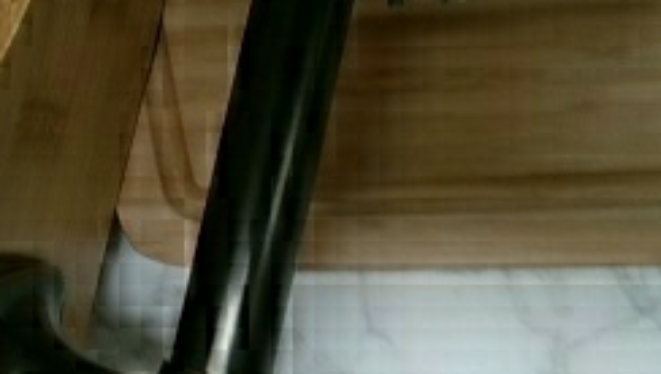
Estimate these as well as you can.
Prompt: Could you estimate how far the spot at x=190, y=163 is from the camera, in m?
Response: About 0.239 metres.

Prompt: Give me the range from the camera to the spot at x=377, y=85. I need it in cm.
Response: It's about 23.7 centimetres away.

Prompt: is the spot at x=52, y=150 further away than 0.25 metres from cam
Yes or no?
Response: no

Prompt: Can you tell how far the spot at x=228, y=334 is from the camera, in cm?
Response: Around 15.9 centimetres.

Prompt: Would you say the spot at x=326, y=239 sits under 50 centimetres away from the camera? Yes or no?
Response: yes

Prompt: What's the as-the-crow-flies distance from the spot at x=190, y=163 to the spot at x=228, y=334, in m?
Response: I get 0.090 metres.

